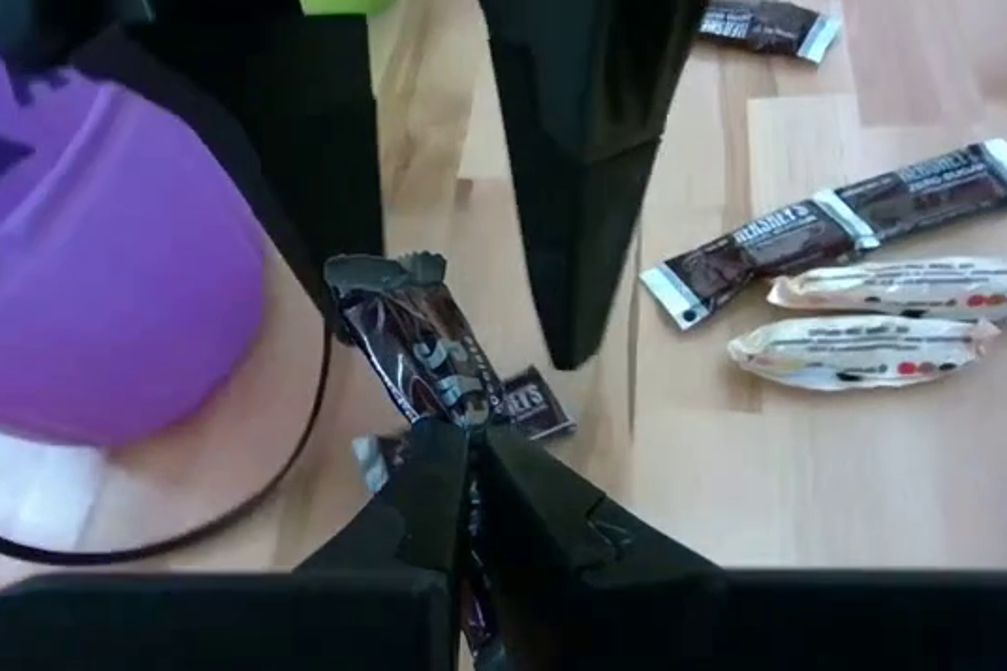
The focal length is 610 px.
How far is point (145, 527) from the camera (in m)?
0.259
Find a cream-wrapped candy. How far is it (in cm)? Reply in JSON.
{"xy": [827, 352], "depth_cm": 20.6}
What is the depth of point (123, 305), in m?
0.198
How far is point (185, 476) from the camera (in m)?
0.265
